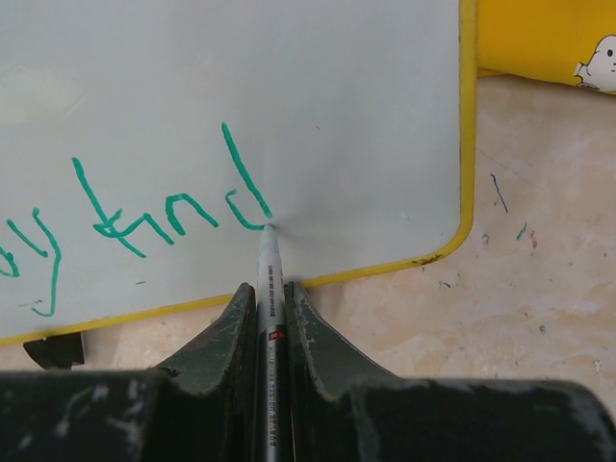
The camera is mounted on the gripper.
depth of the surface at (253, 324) 0.104 metres.
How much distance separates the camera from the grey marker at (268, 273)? 0.145 metres.
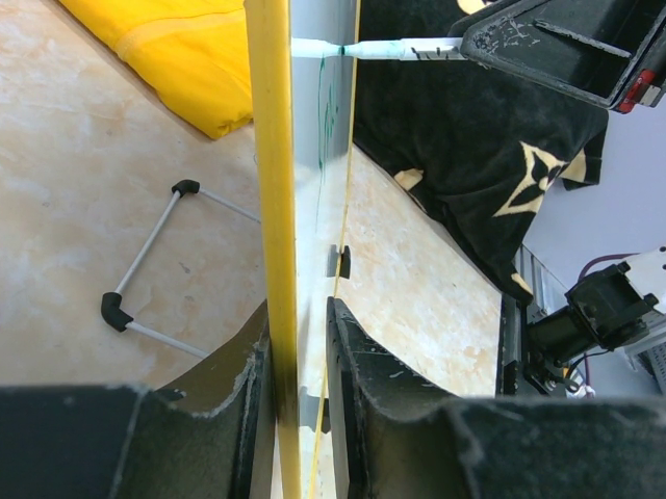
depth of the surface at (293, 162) 0.088 metres.
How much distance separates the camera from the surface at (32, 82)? 0.333 metres.
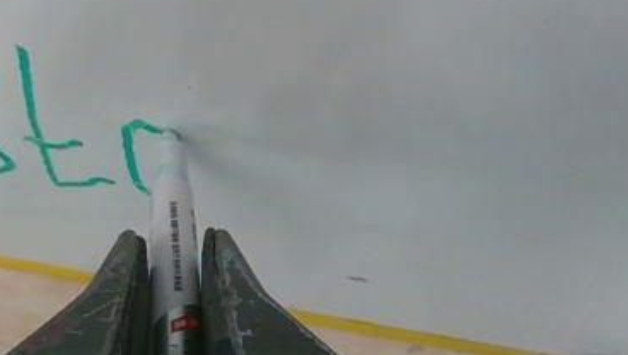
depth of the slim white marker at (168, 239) 0.133 metres.
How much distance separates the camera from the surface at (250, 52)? 0.176 metres.
